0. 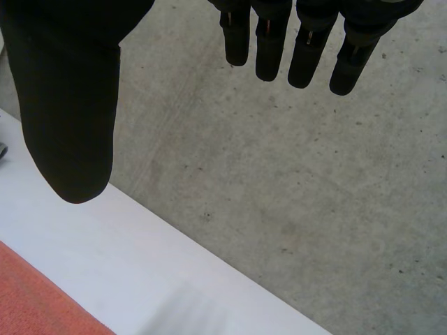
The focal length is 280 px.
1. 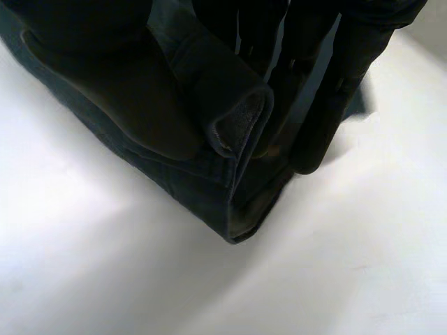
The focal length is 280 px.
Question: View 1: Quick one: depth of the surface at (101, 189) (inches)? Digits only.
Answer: 7.3

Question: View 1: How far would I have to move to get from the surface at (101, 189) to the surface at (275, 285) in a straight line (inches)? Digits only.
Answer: 5.3

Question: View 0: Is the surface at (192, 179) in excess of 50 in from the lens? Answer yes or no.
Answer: No.

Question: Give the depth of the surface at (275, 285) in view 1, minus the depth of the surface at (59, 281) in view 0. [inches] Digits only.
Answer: -6.9

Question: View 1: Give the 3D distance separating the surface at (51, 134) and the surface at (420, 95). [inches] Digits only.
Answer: 21.0

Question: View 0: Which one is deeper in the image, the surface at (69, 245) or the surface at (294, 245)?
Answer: surface at (294, 245)

